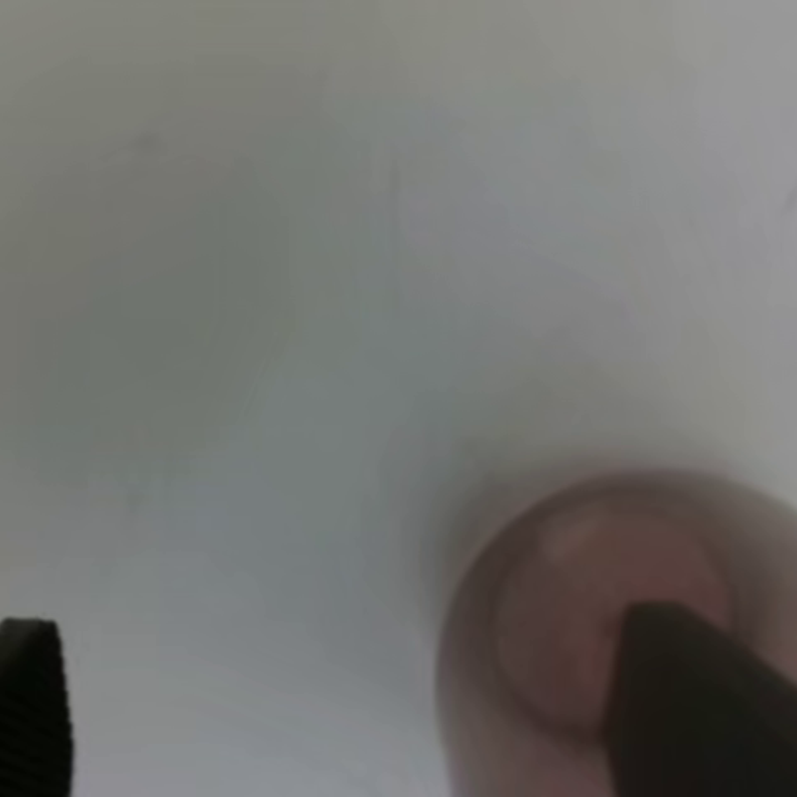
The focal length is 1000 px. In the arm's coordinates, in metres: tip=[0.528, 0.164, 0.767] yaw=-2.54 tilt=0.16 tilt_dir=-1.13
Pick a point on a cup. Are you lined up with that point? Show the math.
Cup: pixel (552, 615)
Where the gripper would land: (326, 543)
Offset right in the picture ≈ 0.035 m
Offset up in the picture ≈ -0.009 m
Picture right, in the arm's axes = (cos(yaw), sin(yaw)) = (cos(-2.54), sin(-2.54)) = (-0.824, -0.566)
Picture up, in the arm's axes = (-sin(yaw), cos(yaw)) = (0.566, -0.824)
Move = offset right × picture right + offset up × picture up = 0.035 × (-0.824, -0.566) + (-0.009) × (0.566, -0.824) = (-0.034, -0.012) m
Goal = tip + move = (0.528, 0.164) + (-0.034, -0.012) = (0.494, 0.152) m
Distance to move = √((-0.034)² + (-0.012)²) = 0.036 m
Lined up (within 0.02 m)? 0.036 ≥ 0.02, so no
